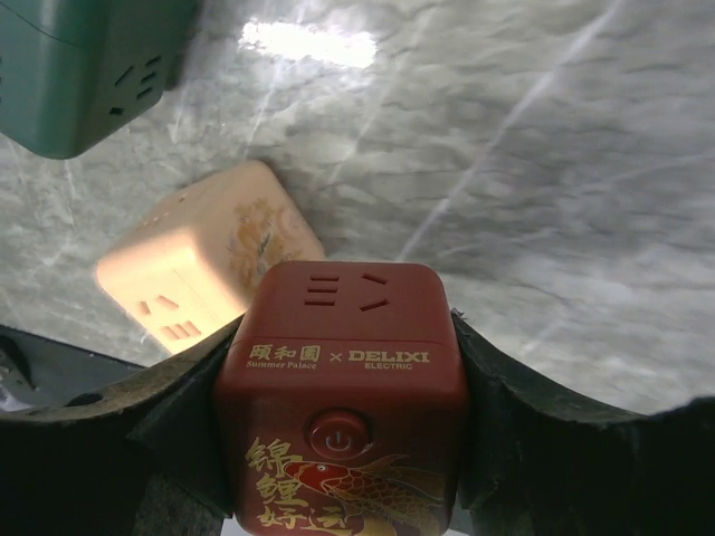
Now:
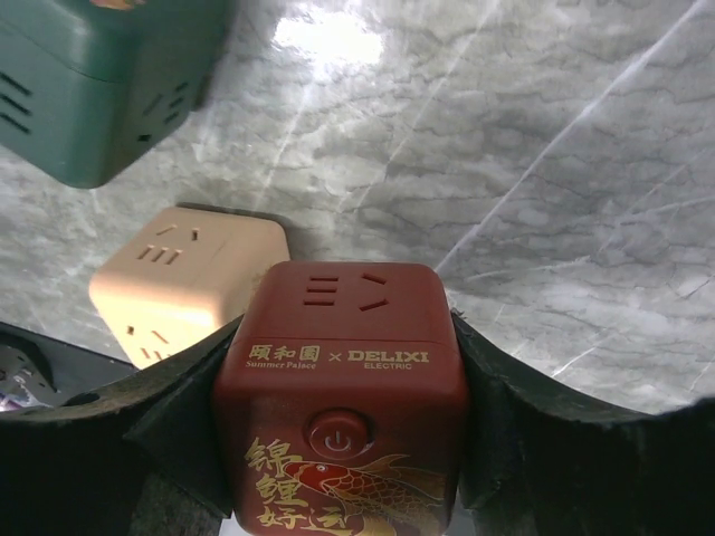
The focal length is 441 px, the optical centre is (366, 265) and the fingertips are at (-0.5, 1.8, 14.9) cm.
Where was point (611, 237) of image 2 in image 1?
[573, 207]
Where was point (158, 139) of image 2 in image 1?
[131, 115]
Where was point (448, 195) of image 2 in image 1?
[417, 170]
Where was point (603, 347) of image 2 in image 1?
[571, 320]
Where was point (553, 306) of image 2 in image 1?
[522, 279]
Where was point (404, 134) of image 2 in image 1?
[373, 109]
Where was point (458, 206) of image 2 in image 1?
[427, 180]
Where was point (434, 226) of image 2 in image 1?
[404, 201]
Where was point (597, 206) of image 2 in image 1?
[558, 176]
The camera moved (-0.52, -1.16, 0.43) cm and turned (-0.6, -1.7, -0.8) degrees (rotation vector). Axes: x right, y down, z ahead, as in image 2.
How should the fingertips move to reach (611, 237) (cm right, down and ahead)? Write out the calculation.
Match in image 1: (573, 207)
Lens distortion: small
Corrected for the turn = (573, 207) rotated by (0.6, 1.7, 0.8) degrees = (590, 204)
Shift in y = 204 - 237 = -33 px
Pixels from centre = 204 - 265 = -61 px
Depth = (focal length * move down - pixels from centre * move ahead) / shift = (441 * (-1.16) - (-61) * 0.43) / (-33) = (-511.56 - (-26.23)) / (-33) = -485.33 / (-33) = 14.7 cm
Right of the camera = (x - centre x) * depth / focal length = (611 - 366) * 14.7 / 441 = 8.2 cm
Down from the camera = (y - centre y) * depth / focal length = (237 - 265) * 14.7 / 441 = -0.9 cm
Offset = (right, down, depth) - fingertips = (8.2, -0.9, 14.7) - (-0.5, 1.8, 14.9) = (8.7, -2.7, -0.2) cm
Between the fingers? no
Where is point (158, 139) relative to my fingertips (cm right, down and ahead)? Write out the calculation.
Match in image 1: (131, 115)
Lens distortion: small
Corrected for the turn = (131, 115) rotated by (0.6, 1.7, 0.8) degrees = (149, 109)
Shift in y = 109 - 139 = -30 px
Pixels from centre = 109 - 265 = -156 px
Depth = (focal length * move down - pixels from centre * move ahead) / shift = (441 * (-1.16) - (-156) * 0.43) / (-30) = (-511.56 - (-67.08)) / (-30) = -444.48 / (-30) = 14.8 cm
Right of the camera = (x - centre x) * depth / focal length = (158 - 366) * 14.8 / 441 = -7.0 cm
Down from the camera = (y - centre y) * depth / focal length = (139 - 265) * 14.8 / 441 = -4.2 cm
Offset = (right, down, depth) - fingertips = (-7.0, -4.2, 14.8) - (-0.5, 1.8, 14.9) = (-6.5, -6.0, -0.1) cm
Between the fingers? no
